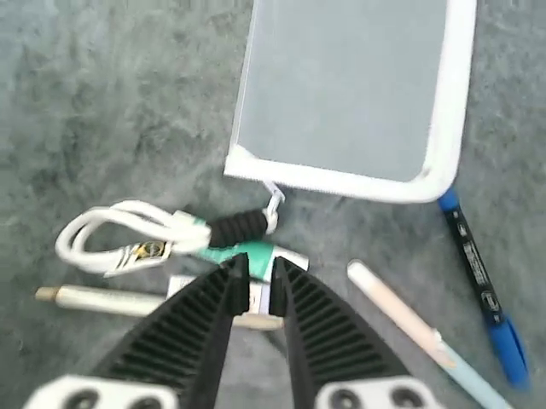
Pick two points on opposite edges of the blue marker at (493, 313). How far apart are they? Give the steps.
Physical size ≈ 13.1 cm
Edges: (445, 193), (524, 388)
Size in pixels = √((524 − 445)² + (388 − 193)²) = 210 px
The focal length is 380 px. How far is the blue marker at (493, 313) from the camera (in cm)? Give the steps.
Distance from the camera = focal length × physical size ÷ size in pixels = 380 × 13.1 ÷ 210 = 23.7 cm
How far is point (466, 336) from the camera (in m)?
0.235
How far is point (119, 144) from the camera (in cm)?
22.7
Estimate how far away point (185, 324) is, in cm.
9.8
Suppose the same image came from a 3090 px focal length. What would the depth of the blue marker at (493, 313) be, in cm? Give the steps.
Distance from the camera = focal length × physical size ÷ size in pixels = 3090 × 13.1 ÷ 210 = 192.8 cm
